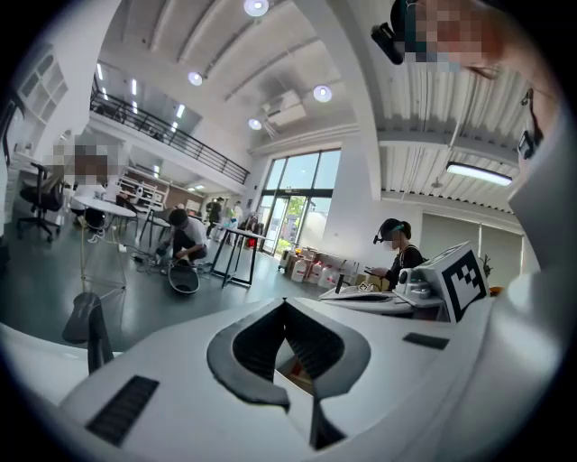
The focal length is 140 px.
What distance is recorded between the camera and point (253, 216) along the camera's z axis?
5576 millimetres

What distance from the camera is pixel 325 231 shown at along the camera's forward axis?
147.24 inches

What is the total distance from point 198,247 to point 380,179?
329.6 cm

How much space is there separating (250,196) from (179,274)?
5.327 metres

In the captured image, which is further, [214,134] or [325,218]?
[214,134]

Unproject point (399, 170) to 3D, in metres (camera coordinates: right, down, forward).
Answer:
(2.202, -1.120, 2.026)

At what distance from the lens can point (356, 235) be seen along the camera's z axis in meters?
3.207

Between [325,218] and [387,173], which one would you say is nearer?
[387,173]

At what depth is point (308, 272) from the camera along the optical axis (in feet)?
10.323

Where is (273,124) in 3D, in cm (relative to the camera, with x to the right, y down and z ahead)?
(-47.5, -450.2, 500.4)

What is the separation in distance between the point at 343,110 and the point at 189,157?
19.230 ft

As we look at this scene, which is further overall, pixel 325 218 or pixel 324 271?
pixel 325 218

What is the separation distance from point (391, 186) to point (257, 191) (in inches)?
199.32

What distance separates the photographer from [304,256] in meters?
3.553

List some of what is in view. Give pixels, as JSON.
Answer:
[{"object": "brush handle", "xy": [90, 329]}]

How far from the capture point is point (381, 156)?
1.919 meters

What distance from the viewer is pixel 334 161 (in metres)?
4.396

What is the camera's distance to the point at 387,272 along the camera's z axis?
884mm
